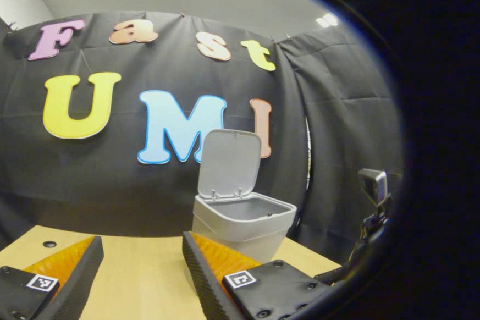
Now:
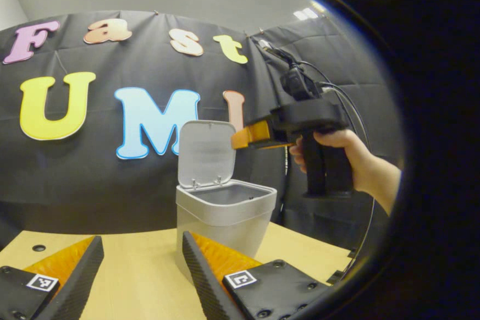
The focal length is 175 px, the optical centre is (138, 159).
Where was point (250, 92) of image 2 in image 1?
[277, 101]
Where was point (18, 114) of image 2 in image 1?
[41, 111]
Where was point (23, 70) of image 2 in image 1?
[48, 68]
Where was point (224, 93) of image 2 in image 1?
[251, 101]
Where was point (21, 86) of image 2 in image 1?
[46, 83]
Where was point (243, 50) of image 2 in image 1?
[271, 56]
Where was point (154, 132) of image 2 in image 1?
[178, 138]
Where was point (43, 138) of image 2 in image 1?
[65, 136]
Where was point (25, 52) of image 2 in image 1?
[50, 50]
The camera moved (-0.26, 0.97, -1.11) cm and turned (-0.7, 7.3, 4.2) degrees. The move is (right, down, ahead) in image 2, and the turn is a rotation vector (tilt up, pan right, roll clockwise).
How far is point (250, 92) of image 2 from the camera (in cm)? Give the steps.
Match in image 1: (277, 101)
Lens distortion: too large to triangulate
Depth by eye ≈ 82.1 cm
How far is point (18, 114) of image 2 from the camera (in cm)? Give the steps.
Match in image 1: (41, 111)
Lens distortion: too large to triangulate
Depth by eye ≈ 63.3 cm
